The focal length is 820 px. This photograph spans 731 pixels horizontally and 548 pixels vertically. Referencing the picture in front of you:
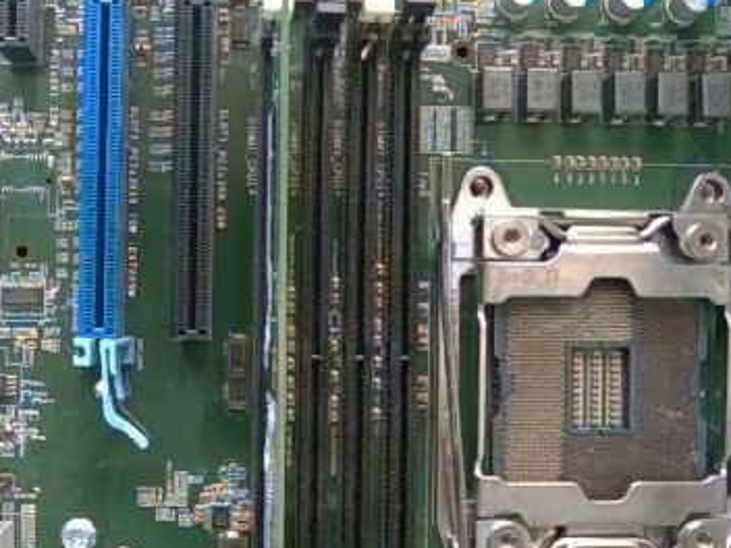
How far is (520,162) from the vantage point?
0.204 metres

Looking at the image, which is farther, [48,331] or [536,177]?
[536,177]

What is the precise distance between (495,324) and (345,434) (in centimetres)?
4.4

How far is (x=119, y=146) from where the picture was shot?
0.183 meters

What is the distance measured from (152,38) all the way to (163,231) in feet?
0.151

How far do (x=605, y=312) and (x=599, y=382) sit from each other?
0.017 metres

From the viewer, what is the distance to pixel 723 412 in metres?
0.207

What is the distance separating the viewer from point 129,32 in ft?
0.624

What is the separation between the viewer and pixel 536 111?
0.201 meters

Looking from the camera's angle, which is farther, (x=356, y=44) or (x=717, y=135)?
(x=717, y=135)

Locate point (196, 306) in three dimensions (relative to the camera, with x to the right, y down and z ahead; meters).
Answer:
(-0.039, 0.007, 0.186)

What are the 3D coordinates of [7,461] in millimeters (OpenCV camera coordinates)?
(-83, 44, 180)

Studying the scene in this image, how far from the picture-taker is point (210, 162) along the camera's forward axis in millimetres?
188

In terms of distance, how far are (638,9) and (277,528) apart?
14.7 centimetres

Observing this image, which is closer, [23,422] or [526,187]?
[23,422]

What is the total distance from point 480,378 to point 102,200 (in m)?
0.097

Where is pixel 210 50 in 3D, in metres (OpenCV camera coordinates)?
(-0.036, -0.052, 0.190)

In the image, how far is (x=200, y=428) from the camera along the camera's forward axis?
0.616 feet

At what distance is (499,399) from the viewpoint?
0.197 meters

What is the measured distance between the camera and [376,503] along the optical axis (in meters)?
0.190

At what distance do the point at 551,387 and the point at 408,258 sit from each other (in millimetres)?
46
